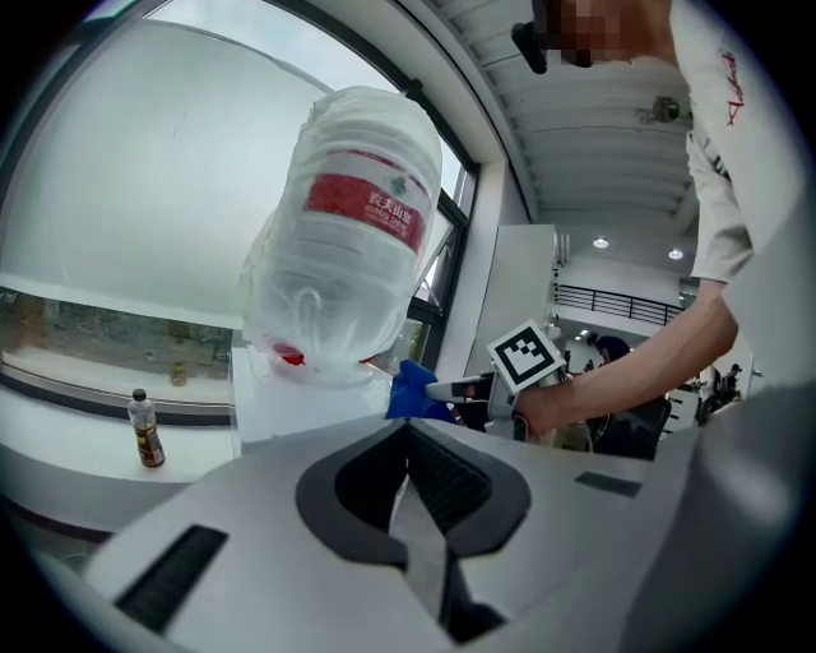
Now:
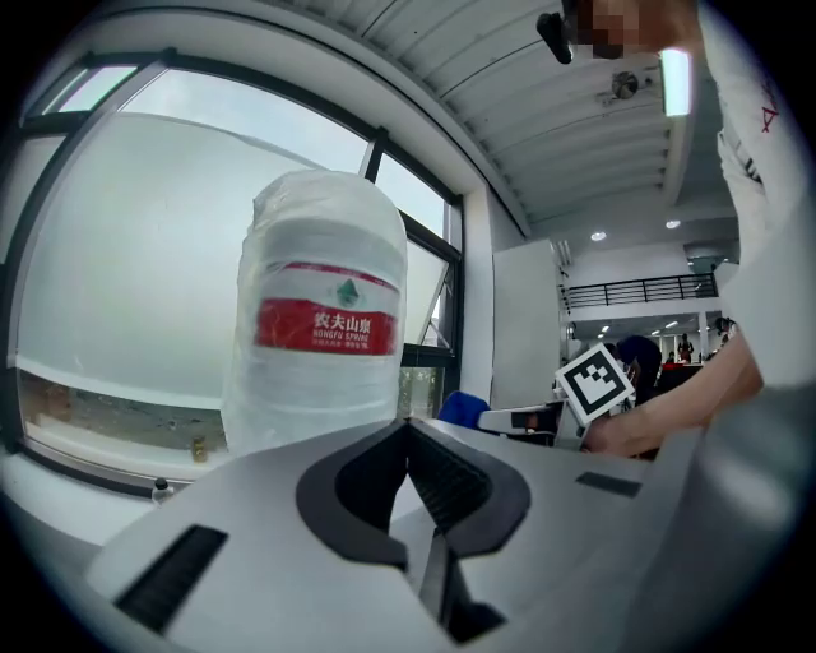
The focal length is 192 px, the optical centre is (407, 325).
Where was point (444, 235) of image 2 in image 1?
[455, 198]
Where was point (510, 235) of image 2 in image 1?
[518, 215]
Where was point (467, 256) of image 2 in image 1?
[473, 224]
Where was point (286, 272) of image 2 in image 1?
[348, 156]
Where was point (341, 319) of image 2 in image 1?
[390, 203]
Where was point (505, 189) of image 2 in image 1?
[524, 170]
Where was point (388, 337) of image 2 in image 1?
[419, 238]
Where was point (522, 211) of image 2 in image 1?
[534, 196]
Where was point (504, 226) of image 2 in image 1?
[514, 205]
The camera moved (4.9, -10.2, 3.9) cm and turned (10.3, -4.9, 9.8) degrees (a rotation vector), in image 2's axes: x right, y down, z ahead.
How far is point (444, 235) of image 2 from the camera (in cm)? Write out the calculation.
In image 1: (455, 198)
Lens distortion: too large to triangulate
Estimated depth ≈ 162.4 cm
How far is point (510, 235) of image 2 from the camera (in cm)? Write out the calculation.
In image 1: (518, 215)
Lens distortion: too large to triangulate
Estimated depth ≈ 174.6 cm
